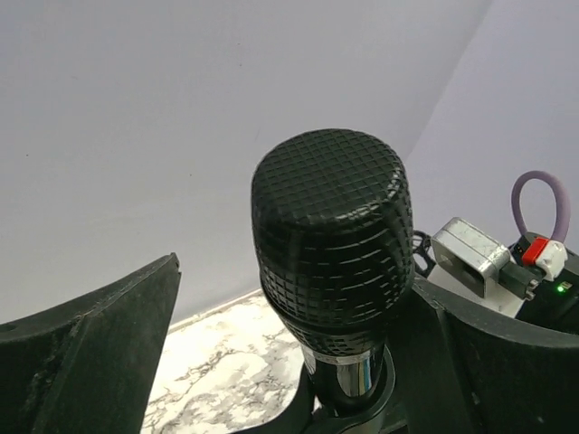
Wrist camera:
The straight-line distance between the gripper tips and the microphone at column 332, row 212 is 3 in.
